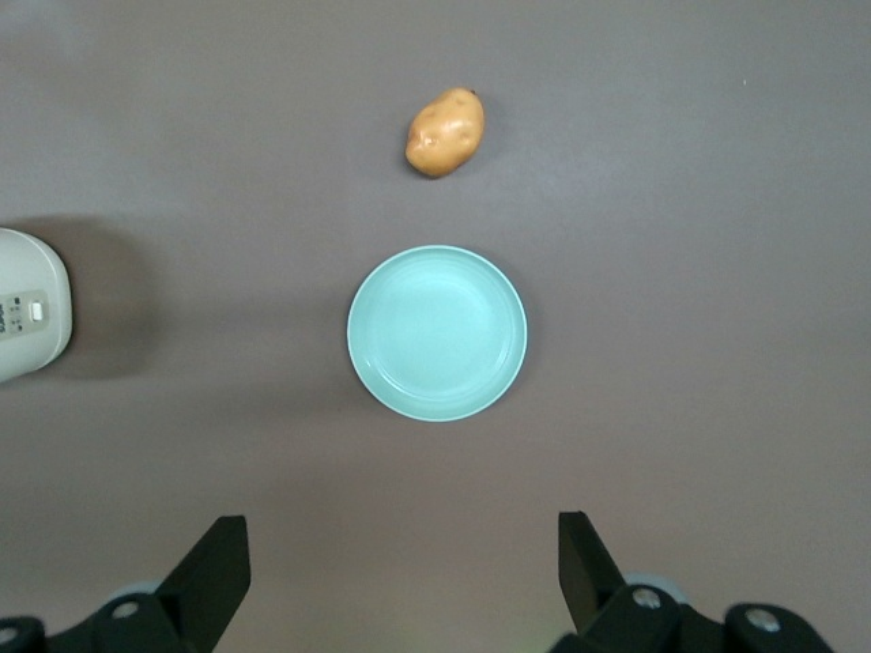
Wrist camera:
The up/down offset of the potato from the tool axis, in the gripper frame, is 19.7 cm up.
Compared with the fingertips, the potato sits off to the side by 1.2 cm to the right.
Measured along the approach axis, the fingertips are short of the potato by 38.9 cm.
